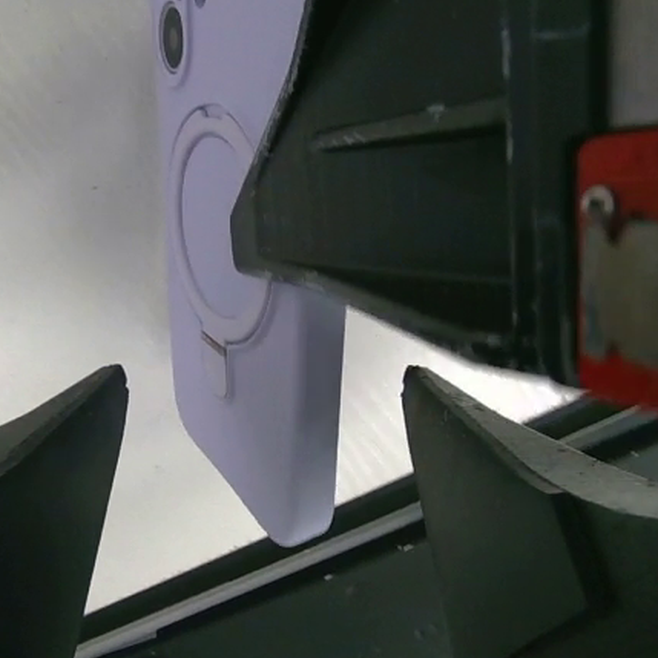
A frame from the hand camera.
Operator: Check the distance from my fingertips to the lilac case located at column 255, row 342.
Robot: About 0.8in
